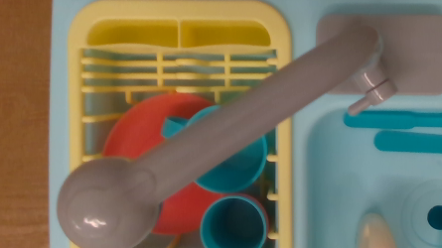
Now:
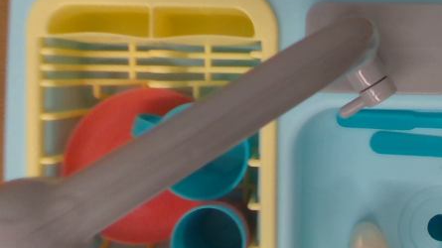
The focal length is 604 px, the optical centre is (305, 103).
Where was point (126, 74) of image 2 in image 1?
[155, 82]
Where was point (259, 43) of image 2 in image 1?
[274, 51]
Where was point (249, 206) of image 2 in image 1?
[268, 197]
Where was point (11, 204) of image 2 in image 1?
[100, 176]
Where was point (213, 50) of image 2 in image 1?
[232, 58]
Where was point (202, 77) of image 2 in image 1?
[222, 83]
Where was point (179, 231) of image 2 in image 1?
[207, 220]
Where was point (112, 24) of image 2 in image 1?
[143, 36]
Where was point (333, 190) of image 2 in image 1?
[341, 185]
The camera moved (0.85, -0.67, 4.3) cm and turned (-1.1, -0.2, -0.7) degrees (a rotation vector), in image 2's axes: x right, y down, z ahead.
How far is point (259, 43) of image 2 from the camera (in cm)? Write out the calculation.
Match in image 1: (274, 51)
Lens distortion: small
With the camera's turn undone = (274, 51) rotated by (1.1, 0.2, 0.7) degrees = (277, 39)
Shift in x = 277 - 259 = 18 px
Pixels from centre = 277 - 305 = -28 px
Depth = (focal length * move right - pixels from centre * move ahead) / shift = (604 * 0.85 - (-28) * 4.3) / 18 = (513.4 - (-120.4)) / 18 = 633.8 / 18 = 35.2 cm
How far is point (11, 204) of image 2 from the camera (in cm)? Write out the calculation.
Match in image 1: (100, 176)
Lens distortion: small
With the camera's turn undone = (100, 176) rotated by (1.1, 0.2, 0.7) degrees = (102, 162)
Shift in x = 102 - 11 = 91 px
Pixels from centre = 102 - 305 = -203 px
Depth = (focal length * move right - pixels from centre * move ahead) / shift = (604 * 0.85 - (-203) * 4.3) / 91 = (513.4 - (-872.9)) / 91 = 1386.3 / 91 = 15.2 cm
